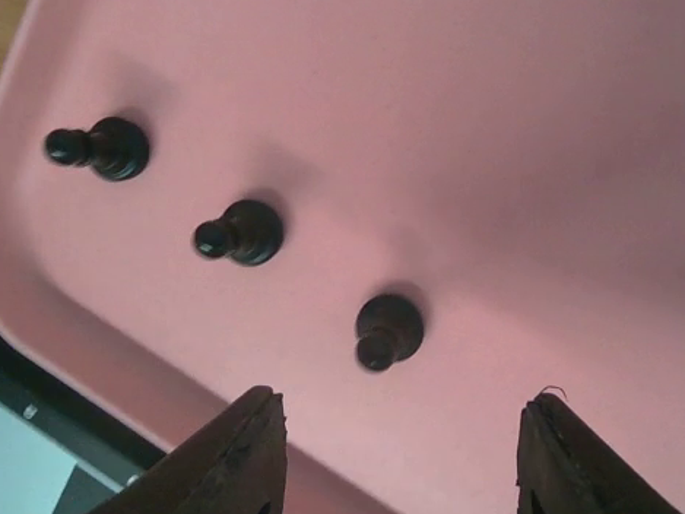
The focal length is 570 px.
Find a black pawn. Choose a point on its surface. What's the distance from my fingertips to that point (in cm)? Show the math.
Where the fingertips would meet: at (407, 422), depth: about 9.5 cm
Black pawn: at (113, 148), depth: about 13.2 cm
Forward = object depth - fingertip depth = 13.2 - 9.5 = 3.7 cm
Right of the fingertips: about -6.8 cm
Down from the fingertips: about -5.0 cm
Distance = sqrt(forward^2 + right^2 + down^2) = sqrt(3.7^2 + (-6.8)^2 + (-5.0)^2) = 9.2 cm
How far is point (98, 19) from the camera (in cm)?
13.7
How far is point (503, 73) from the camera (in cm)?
12.2
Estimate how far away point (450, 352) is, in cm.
13.1
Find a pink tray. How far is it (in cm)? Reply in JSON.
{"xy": [602, 154], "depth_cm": 12.0}
